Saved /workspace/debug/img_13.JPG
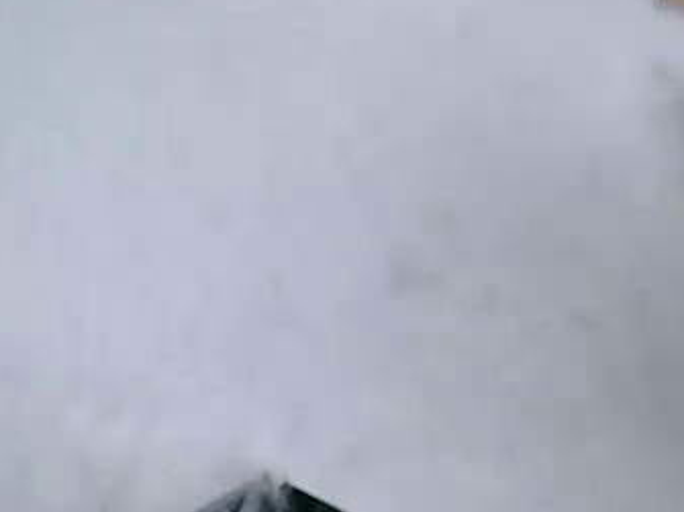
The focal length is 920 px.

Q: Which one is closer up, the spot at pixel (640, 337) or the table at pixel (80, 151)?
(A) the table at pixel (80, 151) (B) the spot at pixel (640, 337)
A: (B)
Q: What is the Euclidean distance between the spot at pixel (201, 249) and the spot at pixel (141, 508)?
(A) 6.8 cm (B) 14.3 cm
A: (A)
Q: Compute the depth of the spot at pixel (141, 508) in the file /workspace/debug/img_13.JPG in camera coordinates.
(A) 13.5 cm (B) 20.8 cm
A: (B)
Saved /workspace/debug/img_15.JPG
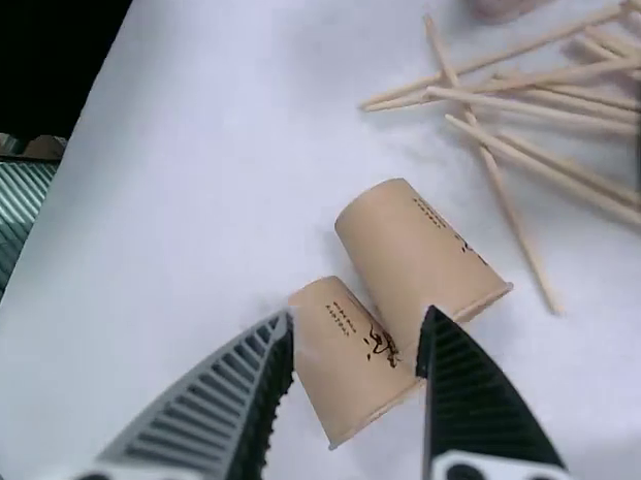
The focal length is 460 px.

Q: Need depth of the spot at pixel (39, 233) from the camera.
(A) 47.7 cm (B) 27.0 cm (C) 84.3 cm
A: (A)
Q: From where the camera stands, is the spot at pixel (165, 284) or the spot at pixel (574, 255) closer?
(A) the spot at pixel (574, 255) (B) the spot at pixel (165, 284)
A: (A)
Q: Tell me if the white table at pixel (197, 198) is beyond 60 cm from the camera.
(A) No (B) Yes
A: (A)
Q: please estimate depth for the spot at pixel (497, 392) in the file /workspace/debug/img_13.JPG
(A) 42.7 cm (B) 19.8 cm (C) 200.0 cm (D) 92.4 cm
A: (B)
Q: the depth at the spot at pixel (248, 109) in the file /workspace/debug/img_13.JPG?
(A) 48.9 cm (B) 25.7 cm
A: (B)
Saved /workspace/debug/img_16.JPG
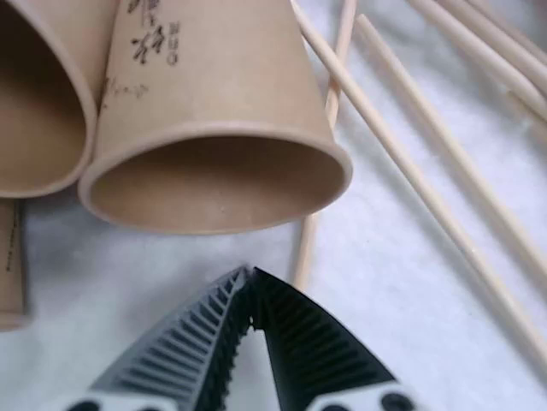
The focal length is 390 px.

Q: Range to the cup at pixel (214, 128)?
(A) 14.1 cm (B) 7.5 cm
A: (B)
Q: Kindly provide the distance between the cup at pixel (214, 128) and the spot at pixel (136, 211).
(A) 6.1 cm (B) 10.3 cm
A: (A)
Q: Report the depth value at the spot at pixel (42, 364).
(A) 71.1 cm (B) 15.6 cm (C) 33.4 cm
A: (B)
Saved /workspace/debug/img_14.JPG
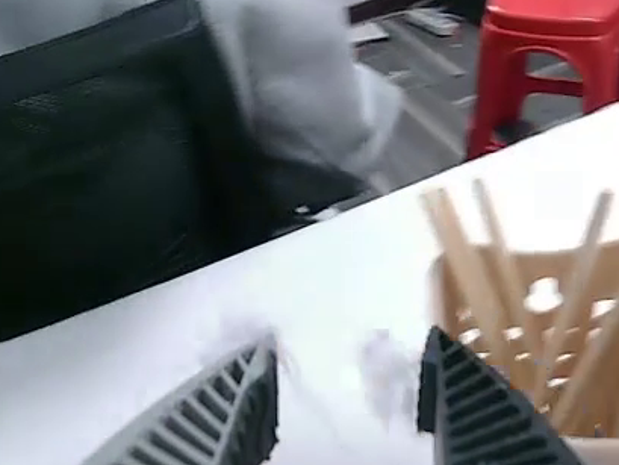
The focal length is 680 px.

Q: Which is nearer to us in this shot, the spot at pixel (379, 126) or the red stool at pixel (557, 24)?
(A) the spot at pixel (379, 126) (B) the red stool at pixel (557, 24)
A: (A)
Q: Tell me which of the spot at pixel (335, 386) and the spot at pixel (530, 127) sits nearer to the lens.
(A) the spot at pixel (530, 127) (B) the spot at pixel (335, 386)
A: (B)
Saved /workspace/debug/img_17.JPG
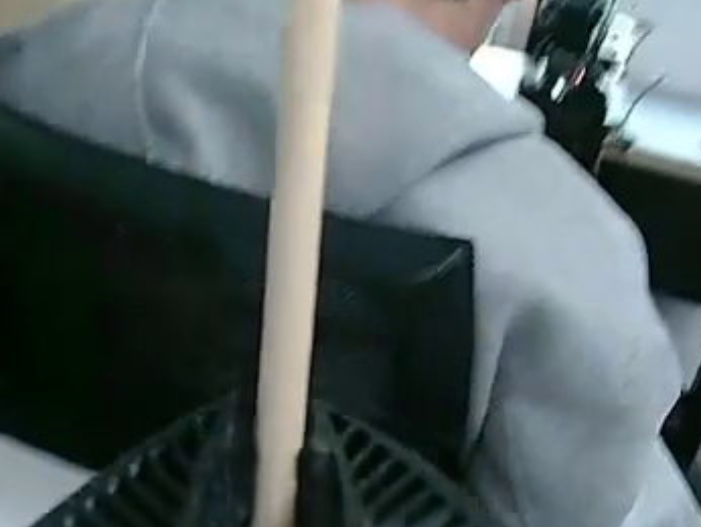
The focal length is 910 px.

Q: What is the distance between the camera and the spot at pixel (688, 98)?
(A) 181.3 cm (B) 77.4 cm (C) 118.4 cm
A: (A)
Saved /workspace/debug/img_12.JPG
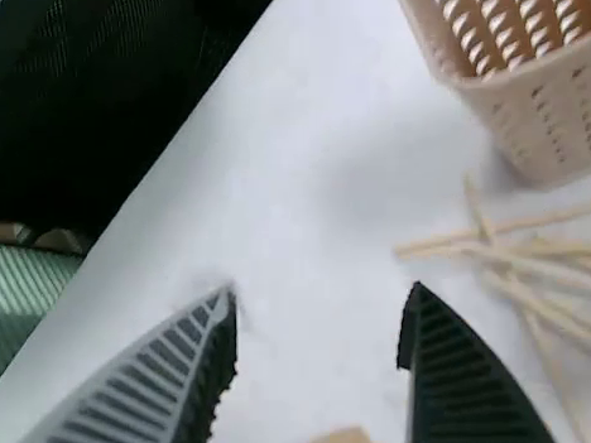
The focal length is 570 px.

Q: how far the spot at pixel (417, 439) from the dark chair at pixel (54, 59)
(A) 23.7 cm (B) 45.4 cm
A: (B)
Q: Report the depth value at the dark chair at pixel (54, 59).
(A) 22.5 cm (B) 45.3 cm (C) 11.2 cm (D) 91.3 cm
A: (B)
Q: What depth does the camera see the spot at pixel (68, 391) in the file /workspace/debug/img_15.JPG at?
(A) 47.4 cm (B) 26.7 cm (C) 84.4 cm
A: (A)
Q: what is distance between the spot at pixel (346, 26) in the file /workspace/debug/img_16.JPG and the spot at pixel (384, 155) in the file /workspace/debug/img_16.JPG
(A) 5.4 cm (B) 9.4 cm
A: (A)
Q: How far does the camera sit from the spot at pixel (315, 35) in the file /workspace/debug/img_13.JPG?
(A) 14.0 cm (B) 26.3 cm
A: (B)
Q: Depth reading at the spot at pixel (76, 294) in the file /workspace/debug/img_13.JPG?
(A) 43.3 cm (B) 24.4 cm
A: (B)
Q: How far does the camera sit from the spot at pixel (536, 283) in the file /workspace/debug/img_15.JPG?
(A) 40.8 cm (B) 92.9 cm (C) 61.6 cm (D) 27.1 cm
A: (D)
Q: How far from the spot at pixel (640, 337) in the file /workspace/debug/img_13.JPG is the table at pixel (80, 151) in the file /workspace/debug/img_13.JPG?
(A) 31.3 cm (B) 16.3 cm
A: (B)
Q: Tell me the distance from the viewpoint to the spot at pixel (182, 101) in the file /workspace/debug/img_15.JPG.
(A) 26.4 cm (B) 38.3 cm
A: (B)
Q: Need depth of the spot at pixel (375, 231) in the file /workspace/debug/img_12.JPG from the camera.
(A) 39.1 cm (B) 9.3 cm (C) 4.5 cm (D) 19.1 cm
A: (A)
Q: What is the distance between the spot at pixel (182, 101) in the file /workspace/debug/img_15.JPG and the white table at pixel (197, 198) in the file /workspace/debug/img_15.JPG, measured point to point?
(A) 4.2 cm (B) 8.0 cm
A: (B)
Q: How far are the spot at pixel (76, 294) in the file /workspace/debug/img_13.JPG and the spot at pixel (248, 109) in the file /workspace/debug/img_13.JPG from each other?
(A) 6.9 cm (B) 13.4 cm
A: (A)
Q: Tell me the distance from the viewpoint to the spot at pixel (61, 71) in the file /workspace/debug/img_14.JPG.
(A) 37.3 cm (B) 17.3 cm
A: (A)
